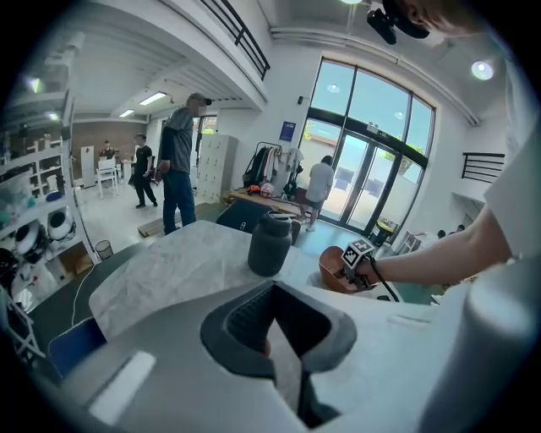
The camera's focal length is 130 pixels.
Q1. For this image, determine the depth of the point at (334, 238). Give it in metres. Roughly is fine.
A1. 2.6 m

Q2. From the camera, how far is the point at (215, 124) (metres)? Roughly is fine.
A2. 3.0 m

Q3. Going by depth from the camera, is the point at (174, 233) the nearer one relative to the point at (255, 188)? Yes or no?
A3. yes

Q4. Camera distance of the point at (240, 271) (metres)? Roughly is fine.
A4. 0.4 m

Q5. From this vantage point, how far off is the point at (259, 184) (metres)? Roughly is fine.
A5. 2.7 m

Q6. how far away is the point at (322, 236) from the camera in this shot
Give it in metres. Roughly is fine.
A6. 2.6 m

Q7. I want to know how far the point at (334, 238) is from the point at (322, 236). Give it in metres. Roughly is fine.
A7. 0.3 m

